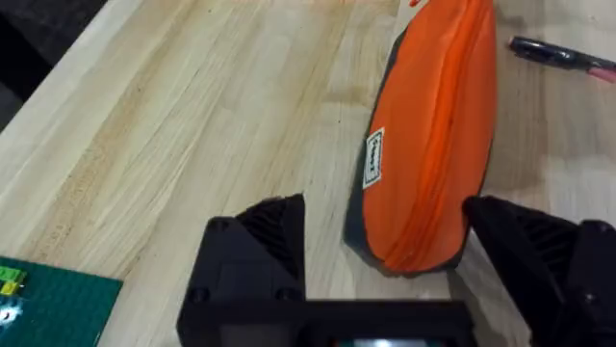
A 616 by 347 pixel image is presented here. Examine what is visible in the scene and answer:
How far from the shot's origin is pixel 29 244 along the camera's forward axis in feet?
0.856

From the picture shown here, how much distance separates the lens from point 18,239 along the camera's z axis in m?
0.263

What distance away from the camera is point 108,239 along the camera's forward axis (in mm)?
259

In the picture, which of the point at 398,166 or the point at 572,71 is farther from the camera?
the point at 572,71

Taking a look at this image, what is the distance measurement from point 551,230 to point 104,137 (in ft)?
1.054

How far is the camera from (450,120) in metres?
0.176

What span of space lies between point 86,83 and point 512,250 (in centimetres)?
37.0

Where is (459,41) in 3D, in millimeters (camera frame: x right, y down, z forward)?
(84, -73, 191)

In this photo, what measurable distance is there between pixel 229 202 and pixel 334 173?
0.084 meters

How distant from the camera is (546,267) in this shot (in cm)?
11.5

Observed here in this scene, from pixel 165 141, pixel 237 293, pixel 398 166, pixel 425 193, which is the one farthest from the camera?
pixel 165 141

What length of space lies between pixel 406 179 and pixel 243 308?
0.128 metres

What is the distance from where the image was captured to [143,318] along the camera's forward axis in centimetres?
23.1

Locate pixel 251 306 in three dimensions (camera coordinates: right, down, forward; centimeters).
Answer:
(-1.6, 3.8, 10.3)

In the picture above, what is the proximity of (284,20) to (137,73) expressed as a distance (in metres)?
0.154

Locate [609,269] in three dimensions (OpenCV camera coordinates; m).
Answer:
(0.093, 0.028, 0.107)

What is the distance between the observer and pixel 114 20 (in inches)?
14.76

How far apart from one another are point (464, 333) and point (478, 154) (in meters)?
0.150

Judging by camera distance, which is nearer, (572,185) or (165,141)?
(572,185)

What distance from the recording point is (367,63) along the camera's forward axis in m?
0.324

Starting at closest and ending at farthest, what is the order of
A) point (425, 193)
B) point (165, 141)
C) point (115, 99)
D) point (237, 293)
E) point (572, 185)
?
point (237, 293) → point (425, 193) → point (572, 185) → point (165, 141) → point (115, 99)

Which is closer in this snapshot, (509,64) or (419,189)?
(419,189)

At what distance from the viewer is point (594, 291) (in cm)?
10.0
